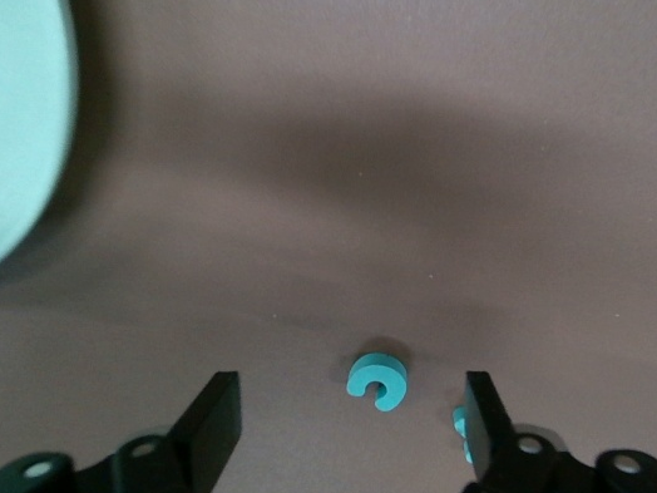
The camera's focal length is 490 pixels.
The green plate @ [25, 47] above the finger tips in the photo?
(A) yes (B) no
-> (A)
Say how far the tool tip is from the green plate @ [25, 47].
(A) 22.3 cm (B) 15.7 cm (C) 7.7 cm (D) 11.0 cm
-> (B)
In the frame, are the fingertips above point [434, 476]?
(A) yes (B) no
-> (A)
